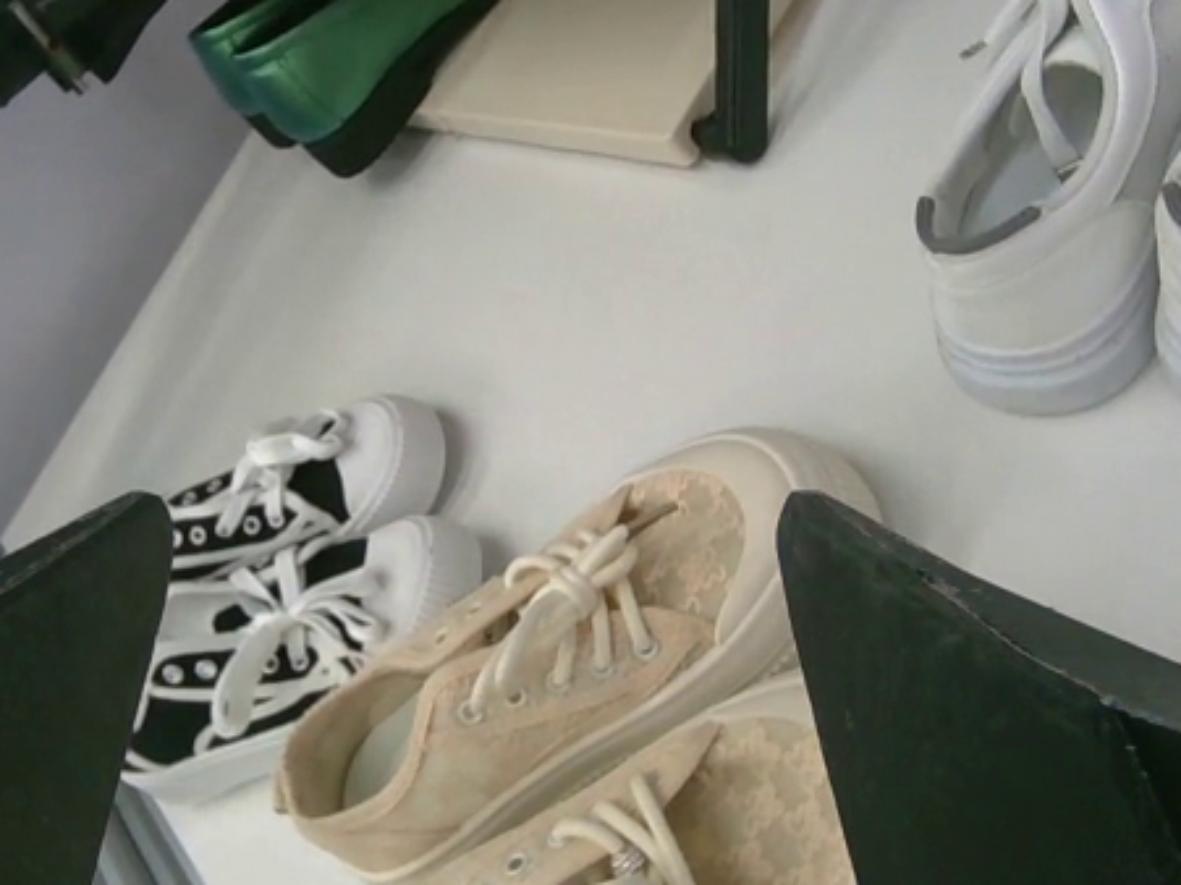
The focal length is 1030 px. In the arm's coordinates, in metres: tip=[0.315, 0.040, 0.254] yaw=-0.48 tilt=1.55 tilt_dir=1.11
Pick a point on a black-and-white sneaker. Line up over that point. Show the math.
Black-and-white sneaker: at (344, 472)
Spot straight below the gripper: (993, 849)
Offset right in the image ≈ -0.250 m
Offset up in the image ≈ 0.211 m
Image right, in the arm's axes = (cos(yaw), sin(yaw)) = (cos(-0.48), sin(-0.48)) = (0.887, -0.462)
Image up, in the arm's axes = (-sin(yaw), cos(yaw)) = (0.462, 0.887)
Move = offset right × image right + offset up × image up = -0.250 × (0.887, -0.462) + 0.211 × (0.462, 0.887) = (-0.124, 0.303) m
New position = tip + move = (0.315, 0.040) + (-0.124, 0.303) = (0.191, 0.343) m
Length of the move = √((-0.124)² + 0.303²) = 0.327 m
Lined up before the move (within 0.02 m)? 0.327 ≥ 0.02, so no
